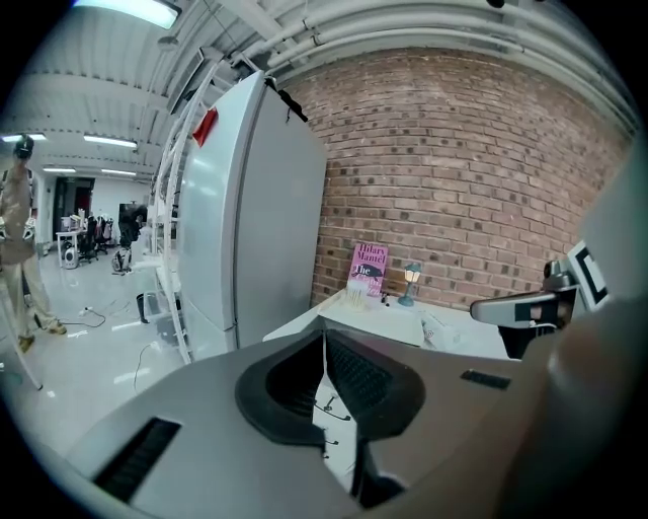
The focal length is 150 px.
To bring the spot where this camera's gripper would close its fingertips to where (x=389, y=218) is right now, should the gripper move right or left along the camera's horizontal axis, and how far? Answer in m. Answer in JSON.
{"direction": "right", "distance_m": 0.324}

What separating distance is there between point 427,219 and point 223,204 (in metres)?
0.806

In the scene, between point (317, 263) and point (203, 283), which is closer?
point (203, 283)

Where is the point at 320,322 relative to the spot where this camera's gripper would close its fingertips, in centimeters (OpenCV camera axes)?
(-1.3, 10.7, 24.9)

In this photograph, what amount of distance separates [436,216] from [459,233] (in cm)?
13.3

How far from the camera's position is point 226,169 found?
1.076ft

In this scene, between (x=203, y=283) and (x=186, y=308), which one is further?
(x=186, y=308)

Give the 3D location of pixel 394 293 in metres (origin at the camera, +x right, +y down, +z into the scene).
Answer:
(0.364, 0.182, 0.724)

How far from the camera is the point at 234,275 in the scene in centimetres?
41.8

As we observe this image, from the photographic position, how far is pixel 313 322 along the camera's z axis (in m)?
0.334

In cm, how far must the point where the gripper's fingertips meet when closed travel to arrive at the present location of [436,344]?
39.3

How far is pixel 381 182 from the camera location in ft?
2.349

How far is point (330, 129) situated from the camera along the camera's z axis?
816mm

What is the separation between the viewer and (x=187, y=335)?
2.116 feet

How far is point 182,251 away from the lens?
51.5 cm

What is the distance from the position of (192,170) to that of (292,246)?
0.520m

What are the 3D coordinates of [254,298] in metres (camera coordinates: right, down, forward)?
(-0.238, 0.143, 0.499)

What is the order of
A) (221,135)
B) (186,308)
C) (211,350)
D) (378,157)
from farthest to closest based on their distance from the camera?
(378,157) → (186,308) → (211,350) → (221,135)

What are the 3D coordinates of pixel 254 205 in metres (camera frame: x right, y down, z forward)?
(-0.209, -0.161, 0.433)

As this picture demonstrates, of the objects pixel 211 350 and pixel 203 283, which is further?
pixel 211 350

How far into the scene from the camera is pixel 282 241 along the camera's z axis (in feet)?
1.919

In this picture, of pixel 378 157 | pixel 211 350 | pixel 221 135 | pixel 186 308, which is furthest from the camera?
pixel 378 157

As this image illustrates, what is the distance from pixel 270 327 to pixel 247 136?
69.5cm

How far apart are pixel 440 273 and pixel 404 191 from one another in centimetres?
43.4

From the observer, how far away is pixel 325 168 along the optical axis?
0.772m

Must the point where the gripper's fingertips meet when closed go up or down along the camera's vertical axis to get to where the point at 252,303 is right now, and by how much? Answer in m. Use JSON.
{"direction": "down", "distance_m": 0.106}

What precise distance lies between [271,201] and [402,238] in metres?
0.607
